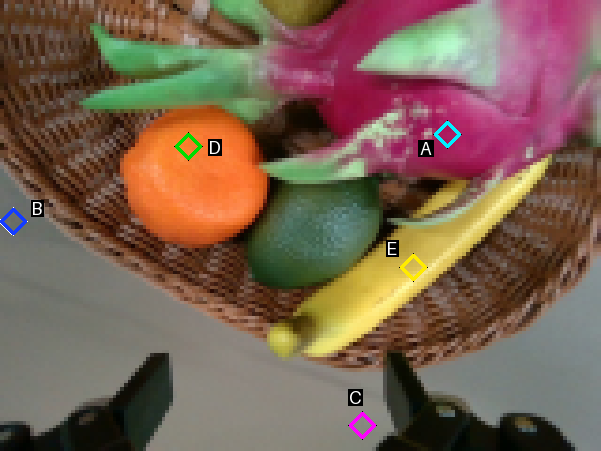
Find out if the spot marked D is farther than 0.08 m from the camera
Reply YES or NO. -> YES
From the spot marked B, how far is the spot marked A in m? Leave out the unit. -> 0.276
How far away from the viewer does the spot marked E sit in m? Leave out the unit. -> 0.197
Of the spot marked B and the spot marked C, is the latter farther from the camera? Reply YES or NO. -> YES
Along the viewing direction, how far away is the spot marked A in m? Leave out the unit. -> 0.135
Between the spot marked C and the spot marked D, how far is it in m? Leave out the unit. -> 0.274
